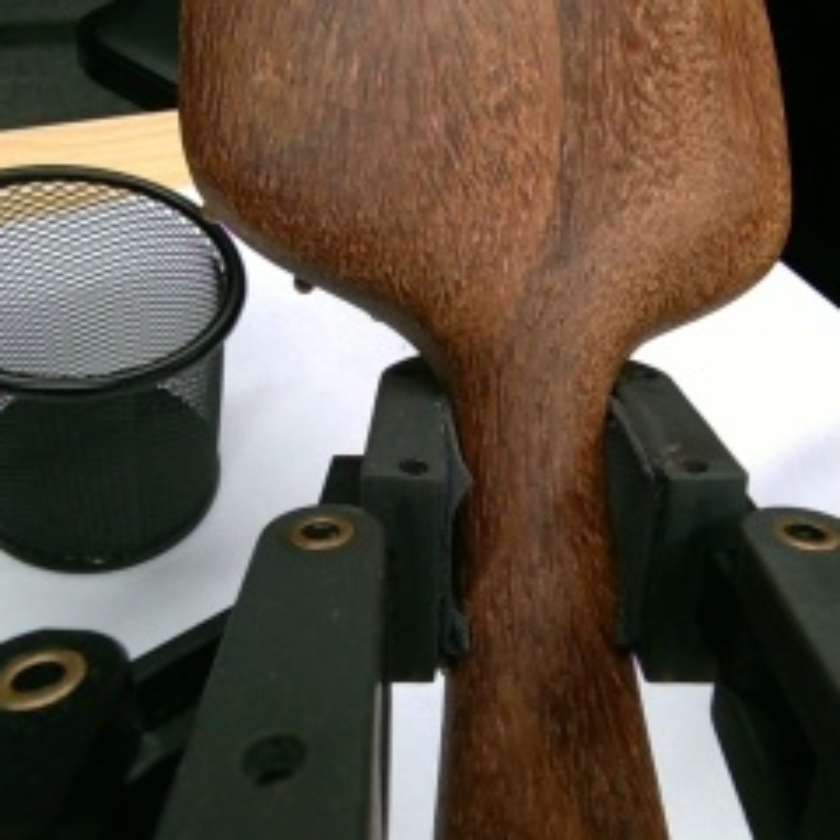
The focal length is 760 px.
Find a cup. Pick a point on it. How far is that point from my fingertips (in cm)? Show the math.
Where the fingertips would meet: pixel (536, 433), depth ≈ 11.2 cm
Cup: pixel (57, 285), depth ≈ 24.1 cm
Ahead = object depth − fingertip depth = 24.1 − 11.2 = 12.9 cm
Right of the fingertips ≈ -14.1 cm
Down from the fingertips ≈ -4.5 cm
Straight-line distance = √(ahead² + right² + down²) = √(12.9² + (-14.1)² + (-4.5)²) = 19.6 cm
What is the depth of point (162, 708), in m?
0.064
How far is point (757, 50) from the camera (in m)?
0.093
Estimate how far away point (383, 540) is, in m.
0.068
